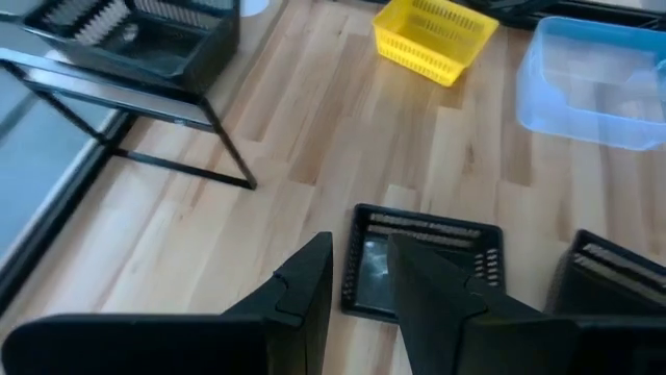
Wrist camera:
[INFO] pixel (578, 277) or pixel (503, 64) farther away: pixel (503, 64)
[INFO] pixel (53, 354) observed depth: 34 millimetres
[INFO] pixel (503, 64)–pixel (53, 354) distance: 607 millimetres
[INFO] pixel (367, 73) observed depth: 513 millimetres
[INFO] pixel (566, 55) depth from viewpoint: 529 millimetres
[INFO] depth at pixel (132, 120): 469 millimetres
